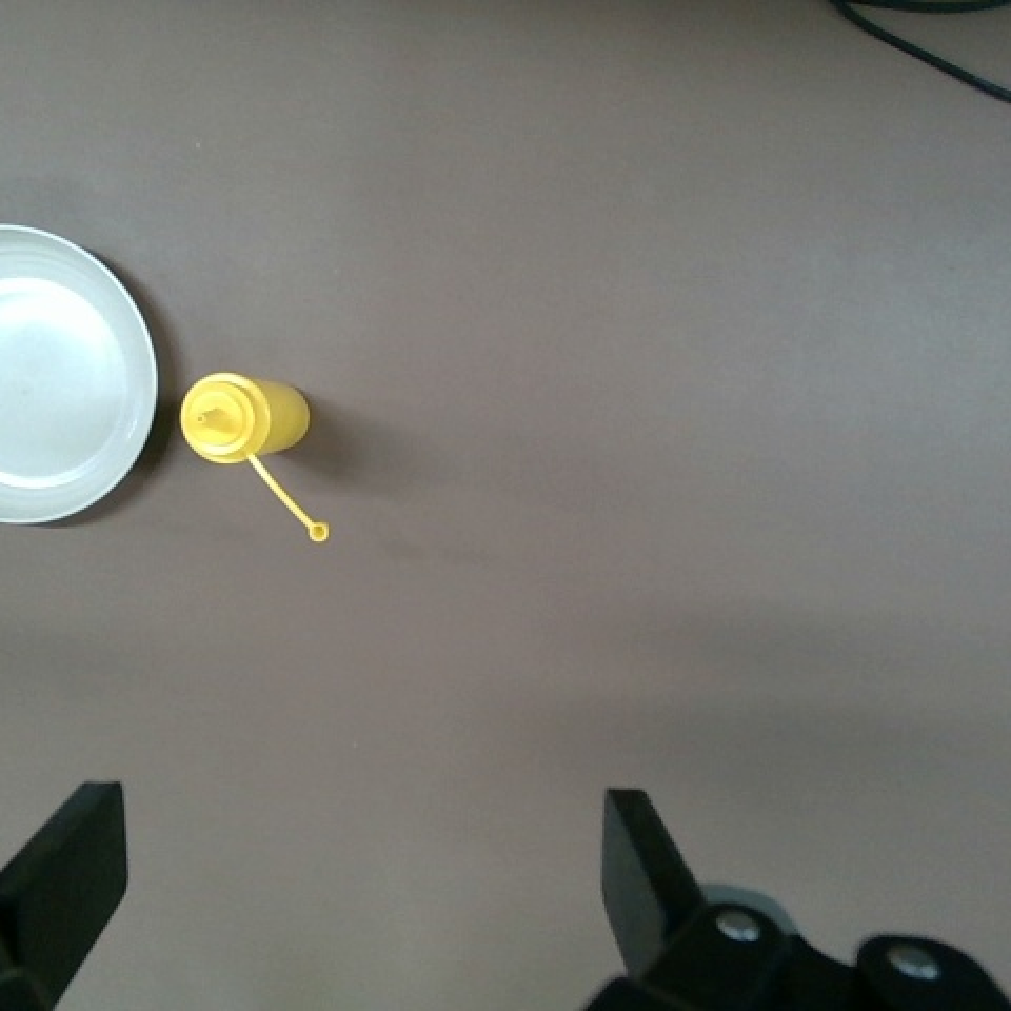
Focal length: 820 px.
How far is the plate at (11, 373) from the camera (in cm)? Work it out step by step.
Actual span ≈ 19.8 cm
Edges: (11, 226), (11, 521)
Apparent span = 521 - 226 = 295 px
Depth = focal length * actual span / apparent span = 820 * 19.8 / 295 = 55.0 cm
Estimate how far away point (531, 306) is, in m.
0.554
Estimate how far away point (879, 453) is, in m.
0.563
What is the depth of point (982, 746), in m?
0.588
